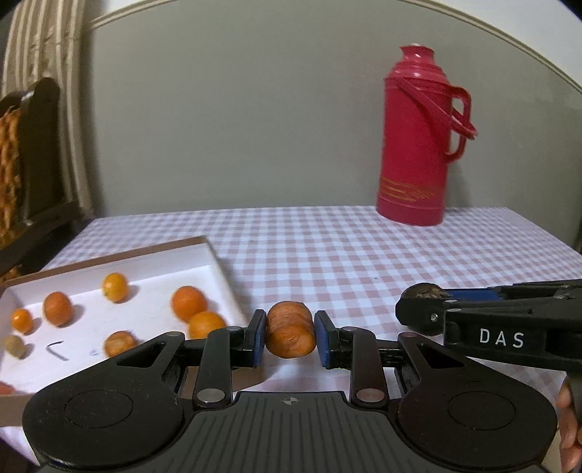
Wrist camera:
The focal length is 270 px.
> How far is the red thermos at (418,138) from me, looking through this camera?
42.6 centimeters
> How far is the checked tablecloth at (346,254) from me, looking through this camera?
39.3 centimeters
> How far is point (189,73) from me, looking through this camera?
47.7 centimeters
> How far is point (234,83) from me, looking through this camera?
49.7 centimeters
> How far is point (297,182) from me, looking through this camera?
60.2 centimeters
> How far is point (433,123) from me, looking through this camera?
40.0 centimeters
